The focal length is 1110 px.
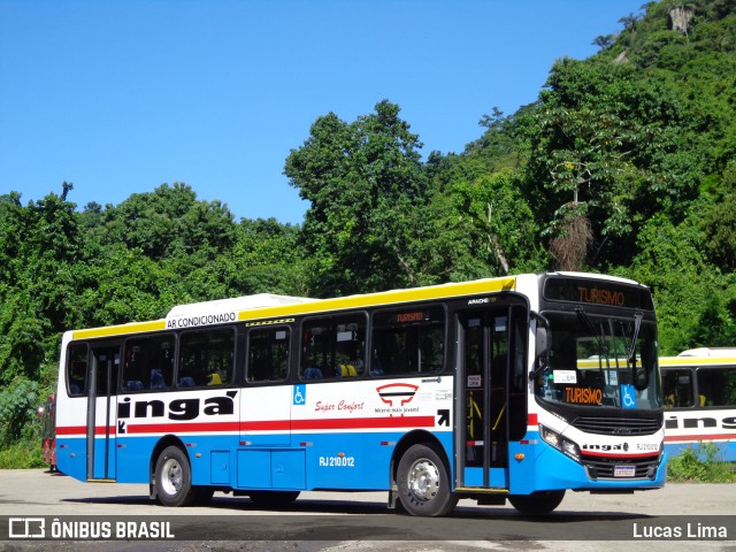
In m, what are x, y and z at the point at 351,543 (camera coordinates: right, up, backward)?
(-0.17, -2.75, -11.41)

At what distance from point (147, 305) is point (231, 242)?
2666cm

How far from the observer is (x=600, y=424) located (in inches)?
539

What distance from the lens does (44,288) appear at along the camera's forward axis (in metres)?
47.8

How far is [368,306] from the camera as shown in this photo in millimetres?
16000

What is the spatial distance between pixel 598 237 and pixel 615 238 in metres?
0.97

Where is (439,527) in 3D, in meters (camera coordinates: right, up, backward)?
(0.85, -2.96, -13.05)

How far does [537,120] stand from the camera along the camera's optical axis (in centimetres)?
4584

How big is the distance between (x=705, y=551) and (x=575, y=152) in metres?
34.5

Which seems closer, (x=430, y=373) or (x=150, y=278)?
(x=430, y=373)

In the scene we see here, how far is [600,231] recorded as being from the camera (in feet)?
149

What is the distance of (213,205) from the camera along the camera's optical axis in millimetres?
77875

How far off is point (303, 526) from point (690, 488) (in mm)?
10927

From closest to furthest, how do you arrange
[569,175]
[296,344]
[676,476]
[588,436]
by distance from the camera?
[588,436] → [296,344] → [676,476] → [569,175]

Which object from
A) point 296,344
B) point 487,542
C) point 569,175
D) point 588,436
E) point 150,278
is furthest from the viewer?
point 150,278

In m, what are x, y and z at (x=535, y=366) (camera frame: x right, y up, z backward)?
(2.05, -1.10, -13.57)

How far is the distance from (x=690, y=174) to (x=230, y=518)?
1370 inches

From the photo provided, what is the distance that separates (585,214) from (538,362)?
30.9 metres

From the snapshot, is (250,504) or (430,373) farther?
(250,504)

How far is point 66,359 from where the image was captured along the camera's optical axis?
21219 millimetres

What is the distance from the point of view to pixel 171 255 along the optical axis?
7256cm

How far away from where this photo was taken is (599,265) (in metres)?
46.4

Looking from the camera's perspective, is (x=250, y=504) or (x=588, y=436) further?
(x=250, y=504)
